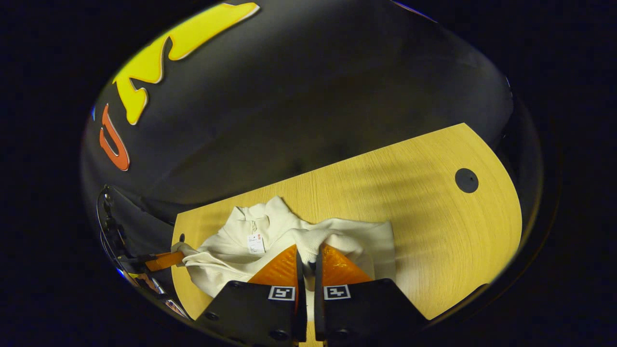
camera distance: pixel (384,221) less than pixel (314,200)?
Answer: Yes.
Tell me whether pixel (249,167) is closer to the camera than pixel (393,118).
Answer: No.
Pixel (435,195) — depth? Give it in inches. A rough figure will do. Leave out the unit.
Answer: 8
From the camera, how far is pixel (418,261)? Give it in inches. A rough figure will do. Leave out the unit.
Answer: 6
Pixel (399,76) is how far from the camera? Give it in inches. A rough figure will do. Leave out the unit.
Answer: 7
